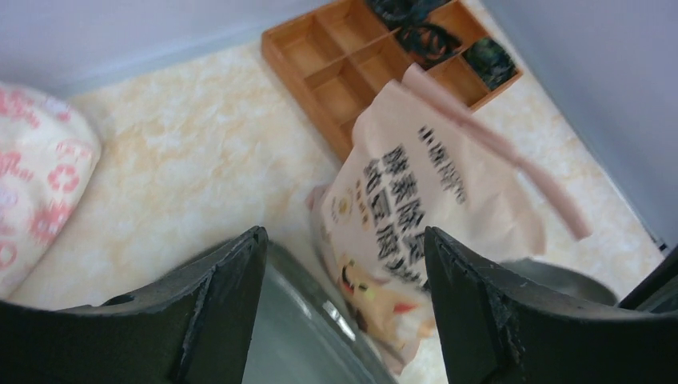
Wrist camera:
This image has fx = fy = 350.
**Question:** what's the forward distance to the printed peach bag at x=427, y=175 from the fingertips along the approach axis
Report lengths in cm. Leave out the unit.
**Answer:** 10.0

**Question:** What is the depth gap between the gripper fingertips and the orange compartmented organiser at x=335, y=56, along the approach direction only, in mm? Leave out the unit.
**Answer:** 417

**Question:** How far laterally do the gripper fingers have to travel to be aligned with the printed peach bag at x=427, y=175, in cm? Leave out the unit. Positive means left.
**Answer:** -6.4

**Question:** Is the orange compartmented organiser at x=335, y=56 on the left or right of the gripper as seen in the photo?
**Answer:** left

